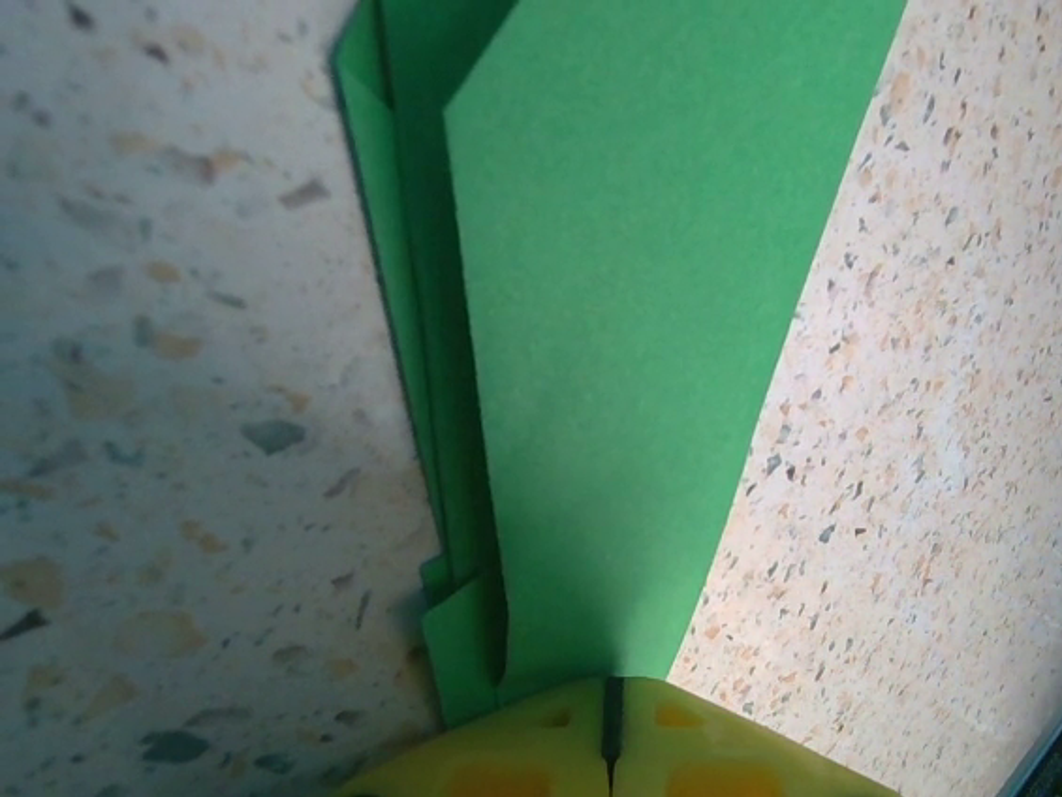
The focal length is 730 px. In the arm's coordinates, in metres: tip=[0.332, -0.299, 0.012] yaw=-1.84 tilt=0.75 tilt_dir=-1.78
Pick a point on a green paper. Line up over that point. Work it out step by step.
Green paper: pixel (640, 339)
Where the gripper would land: (597, 708)
Offset right in the image ≈ 0.002 m
Offset up in the image ≈ 0.049 m
Image right, in the arm's axes = (cos(yaw), sin(yaw)) = (cos(-1.84), sin(-1.84)) = (-0.266, -0.964)
Image up, in the arm's axes = (-sin(yaw), cos(yaw)) = (0.964, -0.266)
Move = offset right × image right + offset up × image up = 0.002 × (-0.266, -0.964) + 0.049 × (0.964, -0.266) = (0.047, -0.015) m
Target = tip + move = (0.332, -0.299) + (0.047, -0.015) = (0.379, -0.314) m
Distance to move = √(0.047² + (-0.015)²) = 0.049 m
Lined up before moving (within 0.02 m)? 0.049 ≥ 0.02, so no
